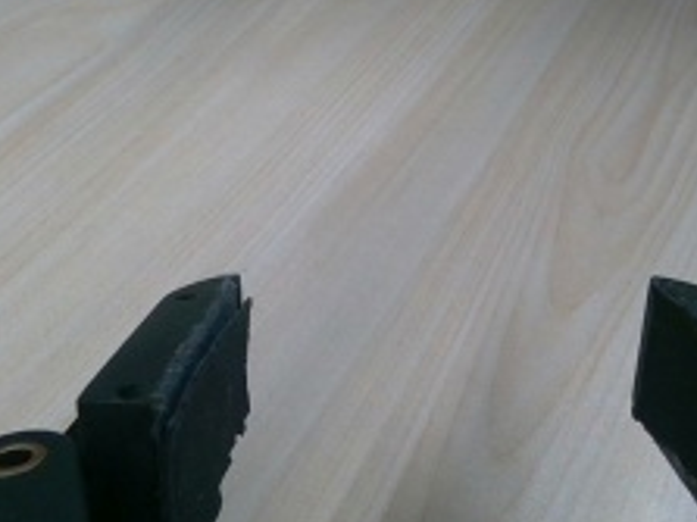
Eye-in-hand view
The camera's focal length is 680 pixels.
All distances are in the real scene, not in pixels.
**For the log: distance between the point at x=198, y=379 and the point at x=126, y=454? Reply in plain English.**
I get 0.5 inches.

**Length of the straight line joining the point at x=307, y=148 and the point at x=529, y=389? Reply in plain English.**
That's roughly 3.6 inches.

**depth check: the point at x=4, y=14 vs the point at x=126, y=454, which is farther
Reply in plain English.**
I think the point at x=4, y=14.

**The point at x=307, y=148 — depth? Reply in plain English.**
Its depth is about 7.8 inches.

**distance the point at x=160, y=323 and the point at x=4, y=14
Reply in plain English.**
Close to 7.3 inches.

**For this image, determine the depth of the point at x=198, y=379. Reply in plain English.**
Approximately 3.1 inches.

**What's the camera's distance to the point at x=164, y=311? Reply in plain English.**
Maybe 3.6 inches.

**Give me the range from the camera to the point at x=529, y=389. Reply in plain English.**
Around 6.1 inches.

